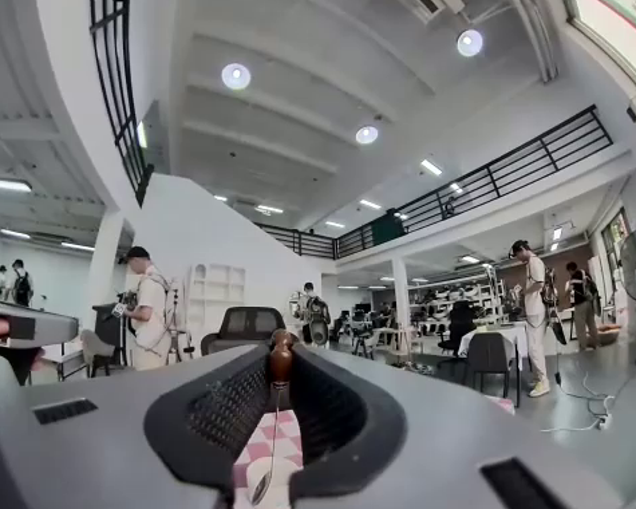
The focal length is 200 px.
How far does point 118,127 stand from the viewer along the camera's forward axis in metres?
1.698

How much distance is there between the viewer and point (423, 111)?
5.064 m

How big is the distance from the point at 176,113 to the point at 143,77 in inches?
73.57

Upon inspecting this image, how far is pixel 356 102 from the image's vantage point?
4.998m

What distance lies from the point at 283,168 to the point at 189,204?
14.069 ft

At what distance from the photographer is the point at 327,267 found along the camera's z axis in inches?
284.55

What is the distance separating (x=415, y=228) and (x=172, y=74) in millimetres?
6944

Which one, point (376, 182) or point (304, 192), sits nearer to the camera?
point (376, 182)

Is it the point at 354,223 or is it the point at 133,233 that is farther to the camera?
the point at 354,223

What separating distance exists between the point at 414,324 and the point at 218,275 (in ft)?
15.965

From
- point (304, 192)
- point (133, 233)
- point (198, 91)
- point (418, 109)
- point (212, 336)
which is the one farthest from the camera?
point (304, 192)

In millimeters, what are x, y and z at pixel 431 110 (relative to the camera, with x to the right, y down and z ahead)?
(3486, -4072, 4901)

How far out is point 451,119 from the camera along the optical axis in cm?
463.8

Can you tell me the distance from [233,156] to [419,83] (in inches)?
241.71

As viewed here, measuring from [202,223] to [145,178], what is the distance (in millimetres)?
1644

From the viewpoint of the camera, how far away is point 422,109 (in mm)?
5088

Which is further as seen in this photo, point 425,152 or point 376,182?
point 376,182

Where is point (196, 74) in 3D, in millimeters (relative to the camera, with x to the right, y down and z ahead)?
(-2830, -4520, 3359)

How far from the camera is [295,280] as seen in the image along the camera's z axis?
4692 mm

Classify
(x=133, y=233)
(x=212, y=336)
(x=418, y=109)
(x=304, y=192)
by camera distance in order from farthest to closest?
(x=304, y=192), (x=418, y=109), (x=133, y=233), (x=212, y=336)

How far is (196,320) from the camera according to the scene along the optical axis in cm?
311.7

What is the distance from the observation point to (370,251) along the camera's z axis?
6282 mm

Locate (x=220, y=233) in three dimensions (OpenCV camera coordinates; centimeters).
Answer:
(-197.0, -41.5, 377.3)
